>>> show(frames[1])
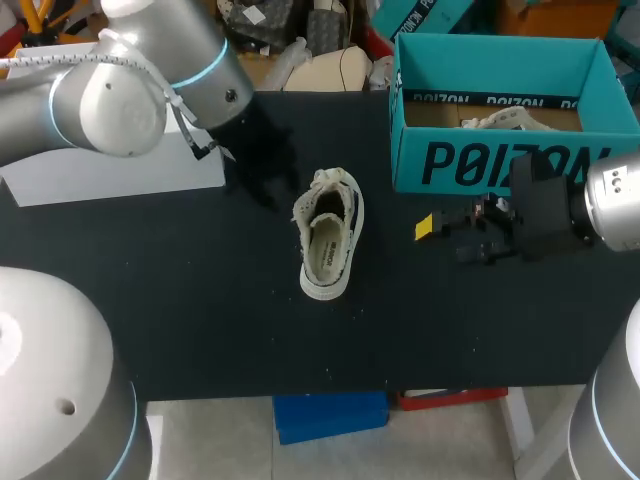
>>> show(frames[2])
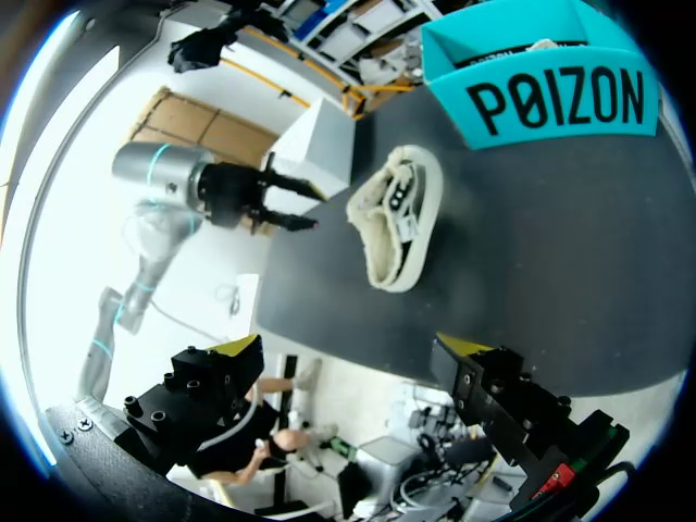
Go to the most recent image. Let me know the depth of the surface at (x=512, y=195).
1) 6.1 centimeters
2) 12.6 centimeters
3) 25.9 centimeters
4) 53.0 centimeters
3) 25.9 centimeters

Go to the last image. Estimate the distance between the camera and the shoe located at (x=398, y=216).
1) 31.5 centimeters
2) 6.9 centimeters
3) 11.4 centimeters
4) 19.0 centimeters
1) 31.5 centimeters

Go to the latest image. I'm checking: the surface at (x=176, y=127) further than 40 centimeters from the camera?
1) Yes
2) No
1) Yes

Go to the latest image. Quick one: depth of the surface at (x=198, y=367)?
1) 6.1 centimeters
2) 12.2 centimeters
1) 6.1 centimeters

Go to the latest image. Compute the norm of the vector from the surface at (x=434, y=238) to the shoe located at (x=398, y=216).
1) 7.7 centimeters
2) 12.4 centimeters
1) 7.7 centimeters

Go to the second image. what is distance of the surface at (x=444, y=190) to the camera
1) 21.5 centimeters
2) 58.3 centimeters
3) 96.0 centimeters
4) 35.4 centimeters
4) 35.4 centimeters

